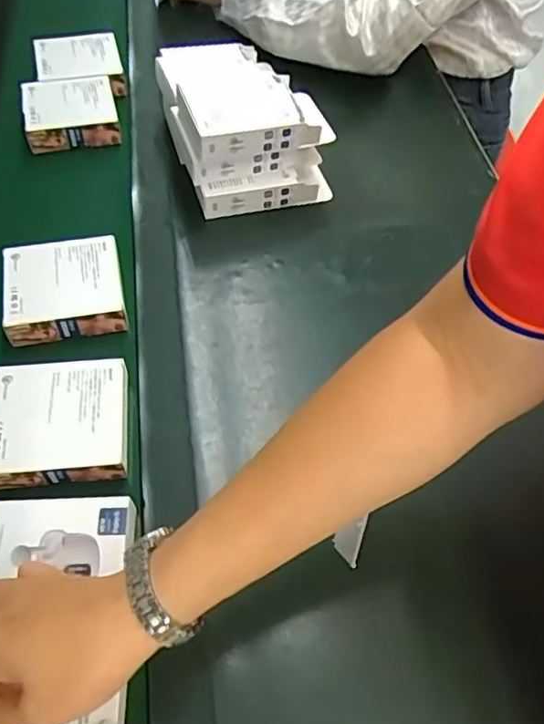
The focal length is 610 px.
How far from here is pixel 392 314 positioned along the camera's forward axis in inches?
21.49

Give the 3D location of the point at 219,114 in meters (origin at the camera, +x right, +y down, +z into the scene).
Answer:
(-0.048, -0.226, 0.555)

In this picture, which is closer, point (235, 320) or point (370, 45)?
point (235, 320)

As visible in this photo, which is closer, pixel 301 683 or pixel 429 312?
pixel 429 312

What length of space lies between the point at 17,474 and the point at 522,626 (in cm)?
38.7

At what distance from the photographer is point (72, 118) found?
0.640 metres

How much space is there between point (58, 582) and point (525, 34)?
2.828ft

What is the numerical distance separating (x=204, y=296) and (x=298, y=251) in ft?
0.347

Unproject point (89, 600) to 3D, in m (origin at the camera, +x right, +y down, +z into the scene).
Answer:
(-0.091, 0.120, 0.304)

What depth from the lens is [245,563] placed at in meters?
0.307

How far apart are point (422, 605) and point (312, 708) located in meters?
0.113

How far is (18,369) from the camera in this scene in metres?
0.461

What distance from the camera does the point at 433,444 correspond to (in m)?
0.317

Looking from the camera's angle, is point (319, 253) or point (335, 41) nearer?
point (319, 253)

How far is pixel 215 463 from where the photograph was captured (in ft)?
1.488

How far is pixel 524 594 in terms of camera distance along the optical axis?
0.465 m

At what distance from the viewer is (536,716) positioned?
0.430 metres

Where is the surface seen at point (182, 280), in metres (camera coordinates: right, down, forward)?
(-0.082, -0.074, 0.552)

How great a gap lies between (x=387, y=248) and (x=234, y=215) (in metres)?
0.156

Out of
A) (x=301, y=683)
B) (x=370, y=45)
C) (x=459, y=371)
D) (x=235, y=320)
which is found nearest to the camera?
(x=459, y=371)

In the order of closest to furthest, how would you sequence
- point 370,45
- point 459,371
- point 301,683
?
point 459,371 < point 301,683 < point 370,45

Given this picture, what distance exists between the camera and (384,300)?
1.823ft

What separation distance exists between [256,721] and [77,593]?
213mm
